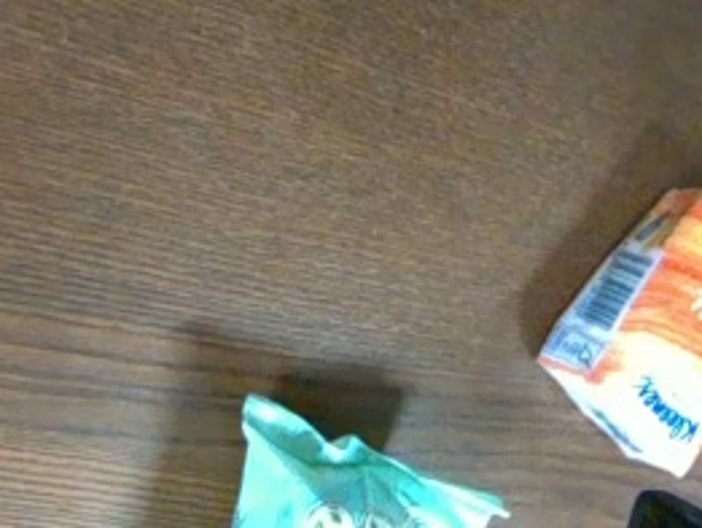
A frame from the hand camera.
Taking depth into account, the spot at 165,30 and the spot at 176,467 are 4.7 inches apart.
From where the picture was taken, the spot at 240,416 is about 9.7 inches away.
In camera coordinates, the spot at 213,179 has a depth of 9.1 inches.
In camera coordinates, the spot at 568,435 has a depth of 11.9 inches.
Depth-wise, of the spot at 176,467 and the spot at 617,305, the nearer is the spot at 176,467.
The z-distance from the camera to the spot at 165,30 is 8.6 inches.
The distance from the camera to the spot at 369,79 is 9.8 inches.
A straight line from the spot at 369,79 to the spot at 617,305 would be 4.0 inches long.
